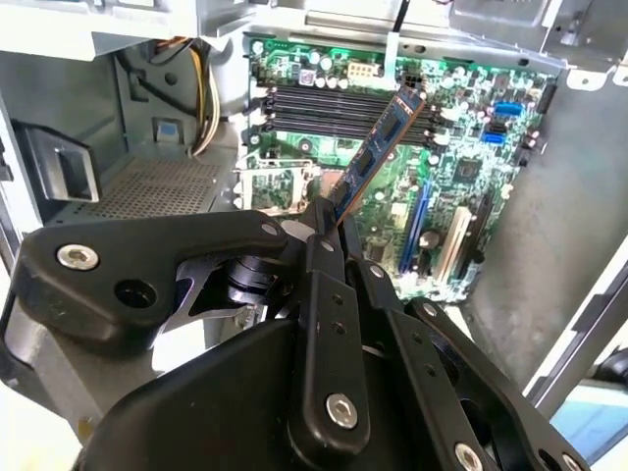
Q: Where along the depth axis is the spot at (249, 250), counting from the camera?
A: About 106 mm
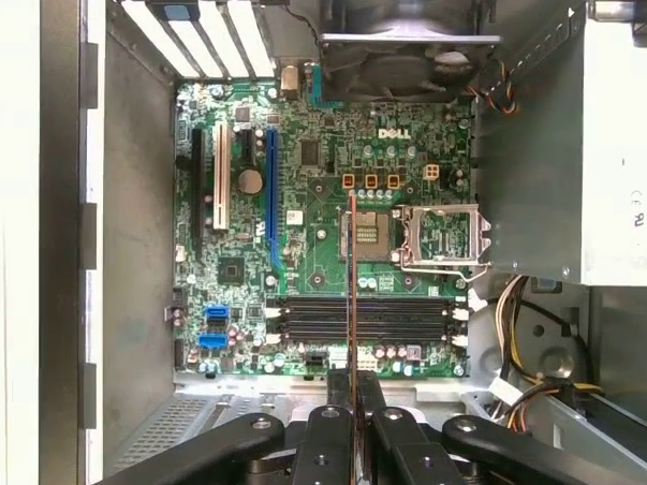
Q: Where along the depth axis is the spot at (500, 414), counting from the camera?
A: About 332 mm
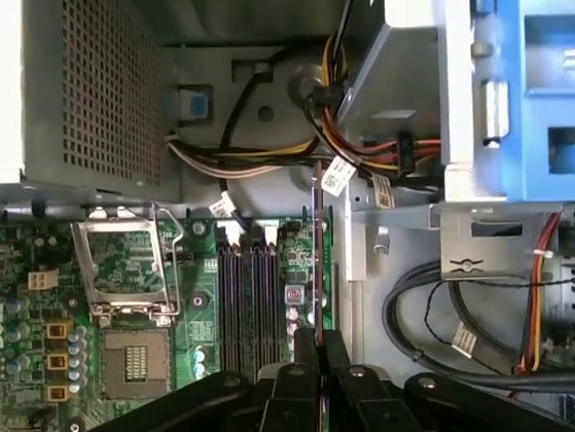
Q: Where along the depth axis is the spot at (260, 285), counting from the camera?
A: About 238 mm
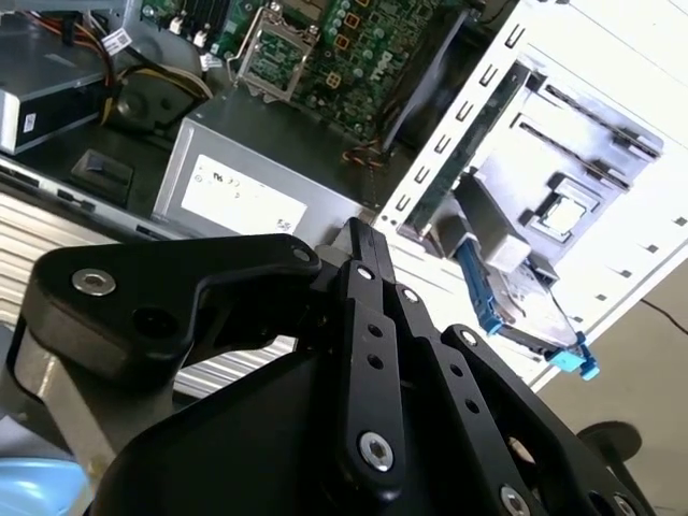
Q: Where along the depth axis is the spot at (668, 374), counting from the camera?
A: About 1713 mm
